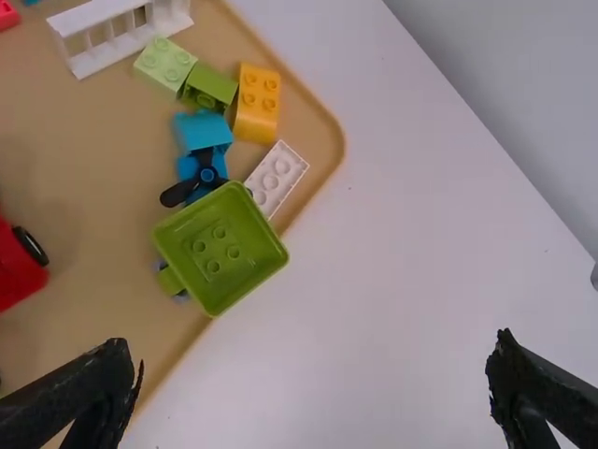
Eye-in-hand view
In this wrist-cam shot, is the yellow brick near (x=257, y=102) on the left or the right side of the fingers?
Left, I think.
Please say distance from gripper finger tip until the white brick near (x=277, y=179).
Roughly 8.0 inches.
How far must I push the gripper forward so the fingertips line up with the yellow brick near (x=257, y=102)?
That'd be 8.7 inches.
